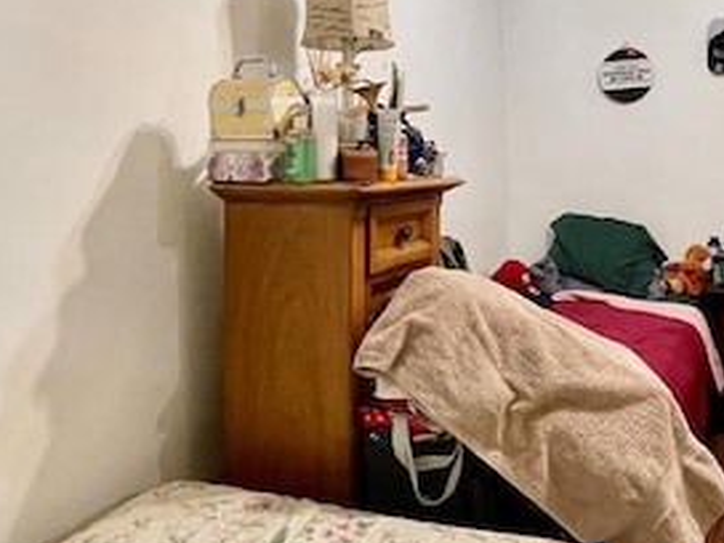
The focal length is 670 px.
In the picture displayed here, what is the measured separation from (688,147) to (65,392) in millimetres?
2949

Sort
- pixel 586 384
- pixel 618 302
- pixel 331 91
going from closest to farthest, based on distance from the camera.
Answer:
pixel 586 384
pixel 331 91
pixel 618 302

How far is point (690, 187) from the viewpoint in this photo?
3.19 meters

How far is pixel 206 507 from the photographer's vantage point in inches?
55.3

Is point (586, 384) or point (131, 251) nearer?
point (586, 384)

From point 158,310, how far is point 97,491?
35 centimetres

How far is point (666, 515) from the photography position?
48.4 inches

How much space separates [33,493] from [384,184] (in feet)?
2.67

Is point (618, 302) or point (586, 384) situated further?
point (618, 302)

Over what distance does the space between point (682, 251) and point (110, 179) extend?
9.24 ft

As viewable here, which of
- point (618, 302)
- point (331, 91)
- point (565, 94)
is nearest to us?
point (331, 91)

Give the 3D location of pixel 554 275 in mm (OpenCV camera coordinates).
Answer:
(1010, 10, 3349)

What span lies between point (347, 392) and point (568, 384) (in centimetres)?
43

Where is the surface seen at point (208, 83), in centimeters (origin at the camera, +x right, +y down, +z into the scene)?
(-35, -47, 168)

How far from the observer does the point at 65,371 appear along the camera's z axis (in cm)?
142

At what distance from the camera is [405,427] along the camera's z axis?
1342mm

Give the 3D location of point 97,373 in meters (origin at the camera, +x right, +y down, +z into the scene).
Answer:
(-0.48, 0.18, 1.48)

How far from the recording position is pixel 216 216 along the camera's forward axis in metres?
1.74

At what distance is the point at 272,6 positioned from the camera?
1.84 metres

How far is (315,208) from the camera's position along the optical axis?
1.40m

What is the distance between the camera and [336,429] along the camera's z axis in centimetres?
143

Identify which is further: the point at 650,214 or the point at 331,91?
the point at 650,214

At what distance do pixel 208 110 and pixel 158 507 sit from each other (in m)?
0.83
